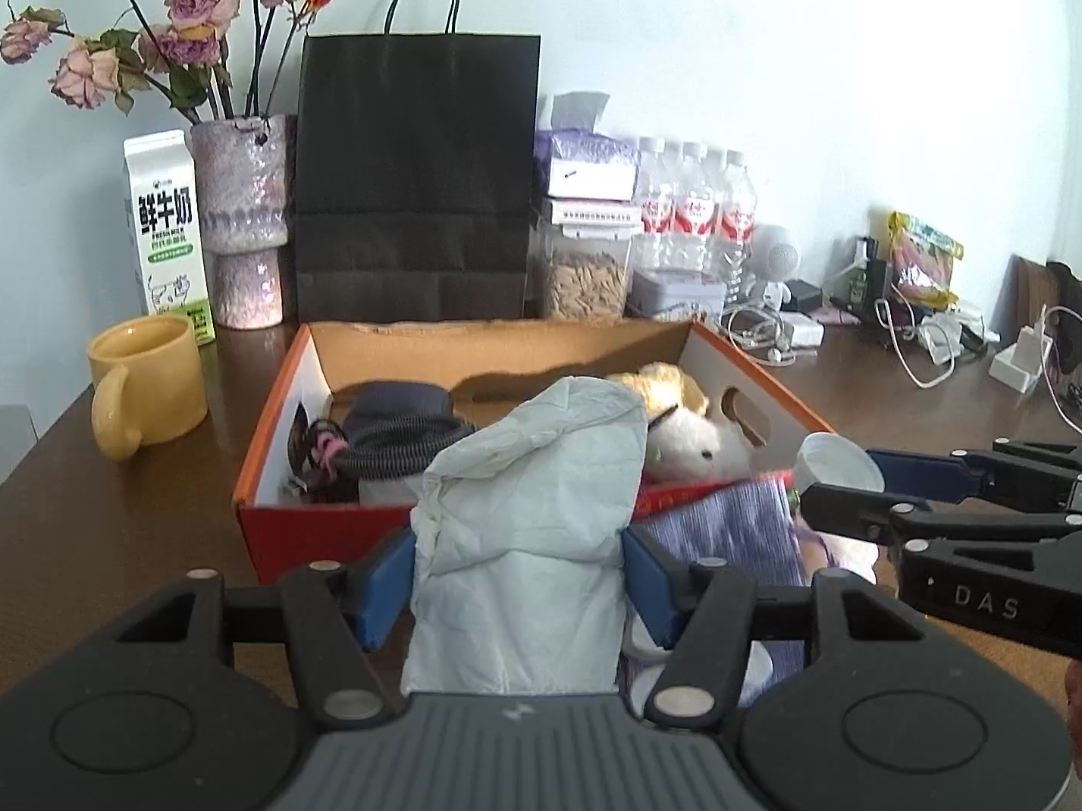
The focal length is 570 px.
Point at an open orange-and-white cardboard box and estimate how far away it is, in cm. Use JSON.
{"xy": [282, 410], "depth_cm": 31.2}
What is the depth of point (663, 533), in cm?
25.9
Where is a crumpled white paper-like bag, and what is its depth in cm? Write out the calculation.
Position in the image: (532, 501)
Edge pixels: (413, 530), (620, 543)
Size in the image = sqrt((620 - 413)**2 + (543 - 530)**2) = 207 px
Actual size ~ 5.4 cm
Distance from the camera = focal length * actual size / size in the image = 570 * 5.4 / 207 = 14.9 cm
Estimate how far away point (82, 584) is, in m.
0.247
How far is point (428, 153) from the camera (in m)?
0.551
